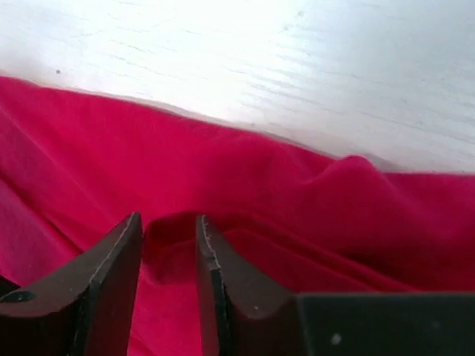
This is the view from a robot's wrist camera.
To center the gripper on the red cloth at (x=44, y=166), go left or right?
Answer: Left.
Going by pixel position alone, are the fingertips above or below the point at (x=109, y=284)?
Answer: The fingertips appear above the point at (x=109, y=284) in the 2D image.
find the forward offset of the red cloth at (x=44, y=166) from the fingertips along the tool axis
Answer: That'd be 10.4 centimeters.
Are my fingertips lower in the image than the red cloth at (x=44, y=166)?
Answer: Yes.
